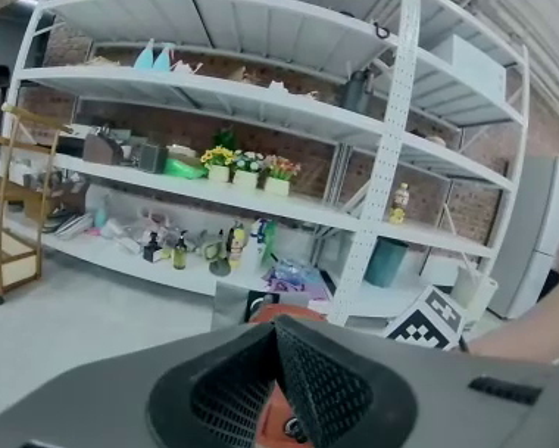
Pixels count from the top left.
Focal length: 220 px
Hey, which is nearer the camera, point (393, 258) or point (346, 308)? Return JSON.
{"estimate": "point (346, 308)"}

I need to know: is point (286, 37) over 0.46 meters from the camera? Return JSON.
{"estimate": true}

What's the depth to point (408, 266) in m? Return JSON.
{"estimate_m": 1.757}

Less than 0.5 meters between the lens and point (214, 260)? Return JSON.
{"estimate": false}

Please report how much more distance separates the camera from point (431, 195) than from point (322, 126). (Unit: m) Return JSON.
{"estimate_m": 0.640}

